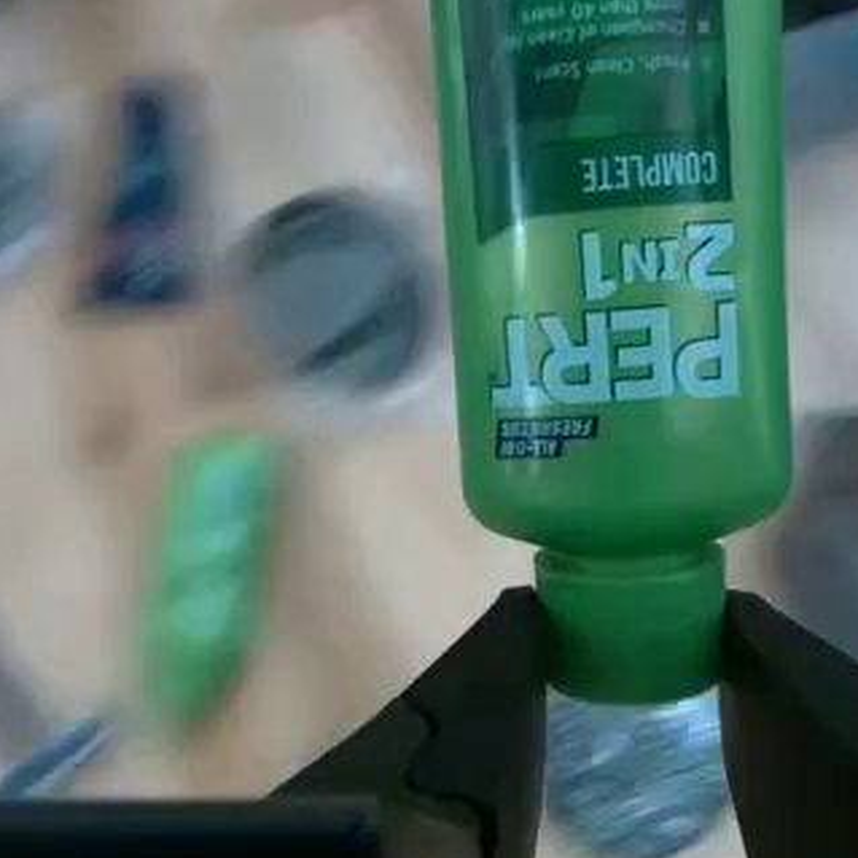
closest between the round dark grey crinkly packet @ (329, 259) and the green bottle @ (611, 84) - The green bottle
